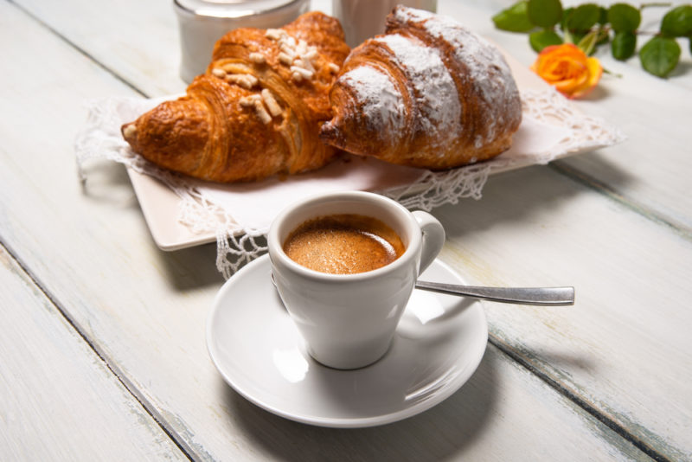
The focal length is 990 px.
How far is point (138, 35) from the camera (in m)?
0.705
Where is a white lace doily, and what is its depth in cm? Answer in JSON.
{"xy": [374, 175], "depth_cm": 52.7}
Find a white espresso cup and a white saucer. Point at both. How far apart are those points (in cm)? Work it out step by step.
White espresso cup: pixel (354, 297), depth: about 37.6 cm
White saucer: pixel (342, 393), depth: about 39.0 cm
Difference in the image plane: about 3.9 cm
Depth difference = 39.0 - 37.6 = 1.4 cm
Total distance = sqrt(difference in the image plane^2 + depth difference^2) = sqrt(3.9^2 + 1.4^2) = 4.1 cm
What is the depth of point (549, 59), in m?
0.631
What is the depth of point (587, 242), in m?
0.494
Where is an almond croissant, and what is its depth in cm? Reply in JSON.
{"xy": [250, 105], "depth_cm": 52.2}
